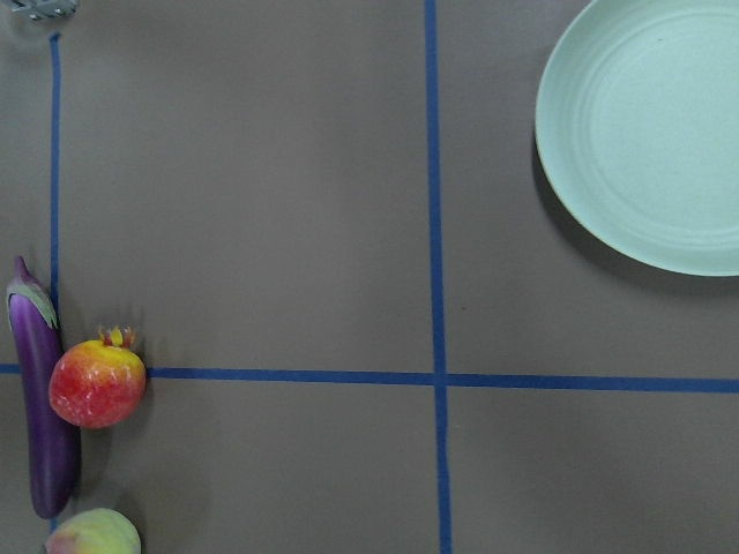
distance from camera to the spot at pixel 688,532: 34.9 centimeters.
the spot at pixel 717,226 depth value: 35.3 centimeters.
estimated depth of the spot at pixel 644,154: 36.4 centimeters.
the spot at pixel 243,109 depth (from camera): 43.0 centimeters.
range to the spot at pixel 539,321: 37.5 centimeters.
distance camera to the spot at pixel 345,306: 40.5 centimeters.
